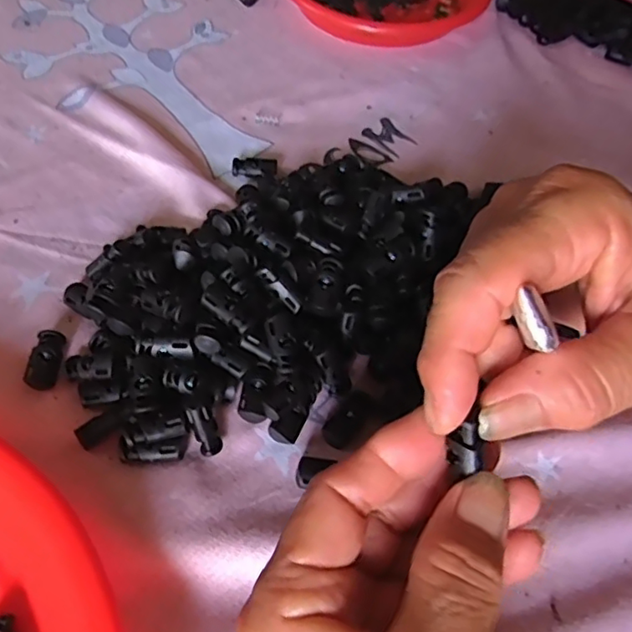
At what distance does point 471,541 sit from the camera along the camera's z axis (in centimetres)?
16.7

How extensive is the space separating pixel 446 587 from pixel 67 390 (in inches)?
7.29

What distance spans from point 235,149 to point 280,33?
5.13 inches

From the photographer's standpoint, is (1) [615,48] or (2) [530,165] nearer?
(2) [530,165]

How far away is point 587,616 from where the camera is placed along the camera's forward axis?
0.237 m

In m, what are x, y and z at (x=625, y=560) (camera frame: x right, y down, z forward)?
(0.126, 0.101, 0.257)

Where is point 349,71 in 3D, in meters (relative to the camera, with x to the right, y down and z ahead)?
(0.021, -0.173, 0.411)

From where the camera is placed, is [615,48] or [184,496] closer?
[184,496]

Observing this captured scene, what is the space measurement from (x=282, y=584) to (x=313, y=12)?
1.307 feet

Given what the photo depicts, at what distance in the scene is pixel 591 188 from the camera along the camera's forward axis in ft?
0.588

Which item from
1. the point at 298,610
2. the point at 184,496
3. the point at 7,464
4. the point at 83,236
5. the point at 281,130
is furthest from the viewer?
the point at 281,130

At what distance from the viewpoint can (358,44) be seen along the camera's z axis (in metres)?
0.435

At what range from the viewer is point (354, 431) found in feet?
0.868

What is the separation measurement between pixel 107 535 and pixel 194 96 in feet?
0.944

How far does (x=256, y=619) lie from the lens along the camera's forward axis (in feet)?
0.530

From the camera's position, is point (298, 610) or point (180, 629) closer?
point (298, 610)

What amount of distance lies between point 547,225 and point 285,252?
5.33 inches

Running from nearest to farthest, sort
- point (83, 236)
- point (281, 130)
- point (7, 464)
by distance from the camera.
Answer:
point (7, 464)
point (83, 236)
point (281, 130)

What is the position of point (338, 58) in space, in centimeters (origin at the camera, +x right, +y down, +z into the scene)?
(1.4, -18.7, 42.2)

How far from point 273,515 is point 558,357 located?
0.428 ft

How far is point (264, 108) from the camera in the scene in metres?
0.383

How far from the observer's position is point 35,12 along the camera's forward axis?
0.410 metres

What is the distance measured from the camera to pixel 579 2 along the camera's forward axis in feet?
1.530
